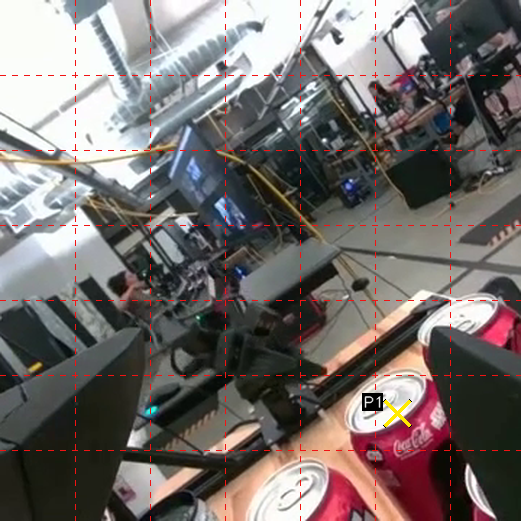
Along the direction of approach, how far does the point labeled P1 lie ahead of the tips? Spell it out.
twelve centimetres
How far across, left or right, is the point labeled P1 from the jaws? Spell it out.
right: seven centimetres
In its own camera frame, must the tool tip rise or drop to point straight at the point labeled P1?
down
